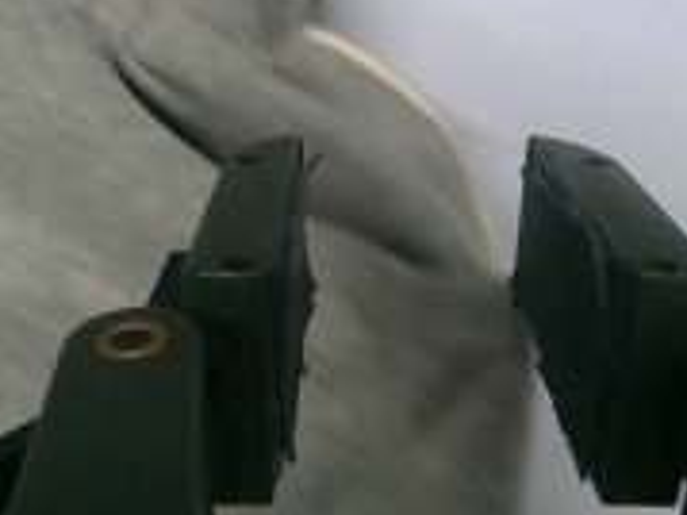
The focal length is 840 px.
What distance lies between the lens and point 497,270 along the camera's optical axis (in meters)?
0.137

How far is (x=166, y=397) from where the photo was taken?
0.213 feet

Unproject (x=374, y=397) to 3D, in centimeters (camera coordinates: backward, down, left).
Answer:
(-12.1, 2.0, -0.4)

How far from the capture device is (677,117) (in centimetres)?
16.1

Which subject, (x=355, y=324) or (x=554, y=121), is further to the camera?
(x=554, y=121)

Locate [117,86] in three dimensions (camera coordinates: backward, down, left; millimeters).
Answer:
(-154, -32, 42)

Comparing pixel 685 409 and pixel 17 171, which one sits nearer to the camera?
pixel 685 409

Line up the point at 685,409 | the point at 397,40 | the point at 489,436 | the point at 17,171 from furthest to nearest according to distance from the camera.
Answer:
the point at 397,40 > the point at 17,171 > the point at 489,436 > the point at 685,409

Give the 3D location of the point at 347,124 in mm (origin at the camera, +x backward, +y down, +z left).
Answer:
(-147, -24, -1)

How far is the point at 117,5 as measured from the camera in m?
0.160

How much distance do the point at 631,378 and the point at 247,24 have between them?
108mm

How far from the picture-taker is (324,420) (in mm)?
119

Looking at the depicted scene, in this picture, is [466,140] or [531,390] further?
[466,140]

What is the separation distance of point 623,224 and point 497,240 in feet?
0.209

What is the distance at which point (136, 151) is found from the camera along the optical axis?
0.146 m

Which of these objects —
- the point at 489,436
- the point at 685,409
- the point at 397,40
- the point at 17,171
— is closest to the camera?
the point at 685,409

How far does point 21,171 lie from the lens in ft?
0.475

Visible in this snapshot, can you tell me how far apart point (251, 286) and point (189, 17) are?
0.321 ft

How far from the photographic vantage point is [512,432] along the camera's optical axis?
0.122 metres

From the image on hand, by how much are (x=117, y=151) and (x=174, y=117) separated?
13 mm

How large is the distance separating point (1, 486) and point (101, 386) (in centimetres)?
1.2

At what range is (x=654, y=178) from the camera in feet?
0.513

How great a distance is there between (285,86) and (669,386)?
0.094 meters
